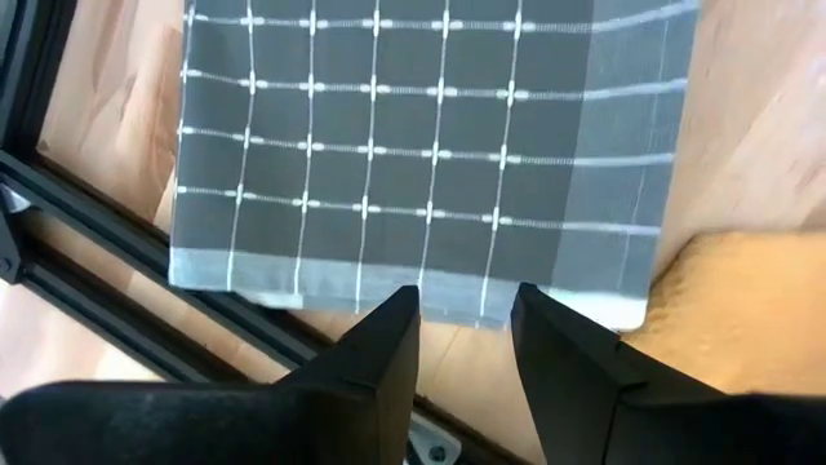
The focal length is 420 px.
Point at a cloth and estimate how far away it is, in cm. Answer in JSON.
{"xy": [429, 140], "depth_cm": 22.2}
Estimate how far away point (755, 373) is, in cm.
19.5
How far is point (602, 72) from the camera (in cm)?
20.0
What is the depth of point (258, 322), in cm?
24.4
